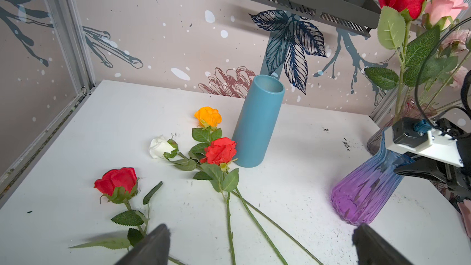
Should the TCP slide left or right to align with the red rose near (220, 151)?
left
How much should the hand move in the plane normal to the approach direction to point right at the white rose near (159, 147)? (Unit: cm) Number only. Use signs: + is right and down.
[-22.3, 14.2]
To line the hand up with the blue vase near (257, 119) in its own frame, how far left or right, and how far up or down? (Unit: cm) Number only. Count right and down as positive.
[-0.3, 8.3]
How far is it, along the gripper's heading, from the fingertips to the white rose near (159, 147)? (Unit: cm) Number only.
29.7
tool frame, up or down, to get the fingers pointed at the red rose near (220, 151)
down
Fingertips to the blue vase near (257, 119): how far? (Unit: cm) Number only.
31.7
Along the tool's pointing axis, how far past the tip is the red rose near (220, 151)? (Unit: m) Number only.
0.288
